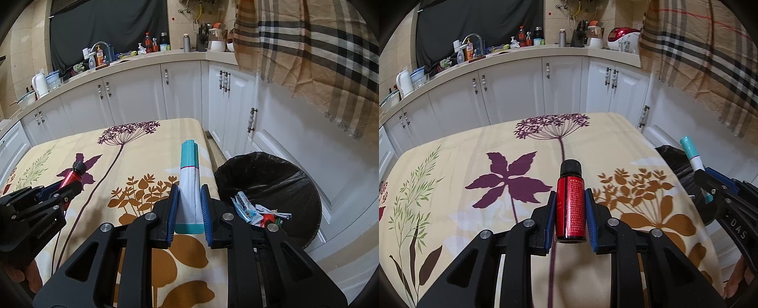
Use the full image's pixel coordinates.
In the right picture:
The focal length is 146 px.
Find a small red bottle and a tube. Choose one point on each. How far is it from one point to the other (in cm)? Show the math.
Small red bottle: at (571, 208), depth ≈ 9.9 cm
Tube: at (692, 156), depth ≈ 13.0 cm
Gap in the image plane ≈ 15.4 cm
Depth gap = 13.0 - 9.9 = 3.1 cm
Straight-line distance = √(gap in the image plane² + depth gap²) = √(15.4² + 3.1²) = 15.7 cm
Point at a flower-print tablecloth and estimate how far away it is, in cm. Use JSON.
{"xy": [473, 151], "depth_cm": 24.5}
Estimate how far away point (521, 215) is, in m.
0.161
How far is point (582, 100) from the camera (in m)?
1.127
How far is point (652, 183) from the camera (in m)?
0.194
